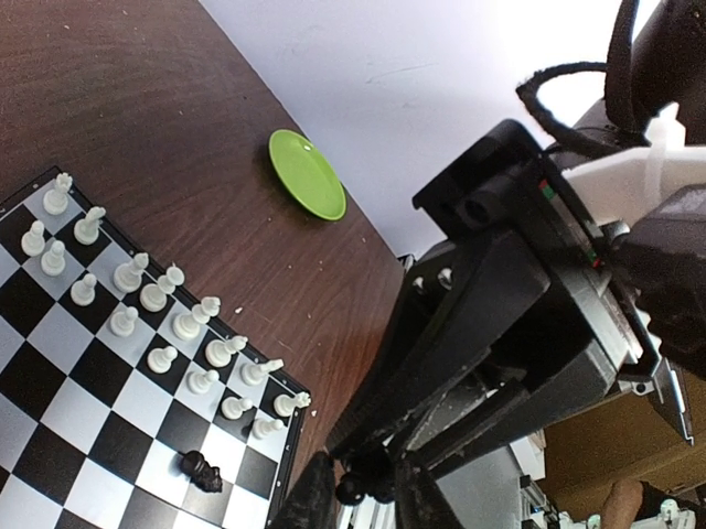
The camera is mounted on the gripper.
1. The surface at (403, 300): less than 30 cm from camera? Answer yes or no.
yes
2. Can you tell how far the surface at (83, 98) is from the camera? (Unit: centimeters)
~24.3 cm
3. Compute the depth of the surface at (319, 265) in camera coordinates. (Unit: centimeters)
~45.2 cm
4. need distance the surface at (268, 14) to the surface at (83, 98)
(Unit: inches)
~17.4 in
